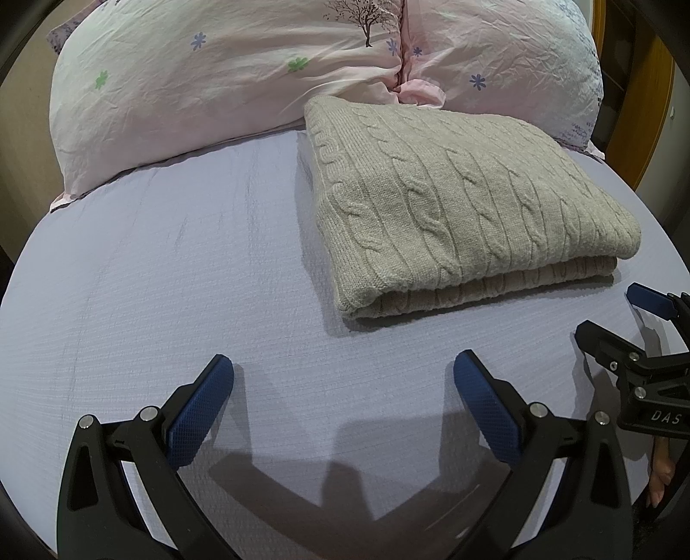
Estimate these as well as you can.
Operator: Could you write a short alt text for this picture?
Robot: A folded cream cable-knit item lies on a bed in front of floral pillows, with gripper fingers in the foreground.
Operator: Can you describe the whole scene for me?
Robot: A wide-angle camera looks across a bed covered with a pale lilac sheet, where a folded cream cable-knit item rests near pale pink pillows printed with small flowers. Black gripper fingers with blue pads reach in from the bottom, and part of another similar device shows at the right edge along with a bit of a person's hand.
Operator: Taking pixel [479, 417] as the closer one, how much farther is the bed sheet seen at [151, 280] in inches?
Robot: Something like 2.5 in.
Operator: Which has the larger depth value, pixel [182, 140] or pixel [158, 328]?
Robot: That would be pixel [182, 140].
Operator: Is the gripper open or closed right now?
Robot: The gripper is open, with a wide gap between its two fingers.
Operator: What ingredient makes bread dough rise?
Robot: Yeast
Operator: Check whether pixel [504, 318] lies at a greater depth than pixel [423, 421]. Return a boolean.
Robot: true
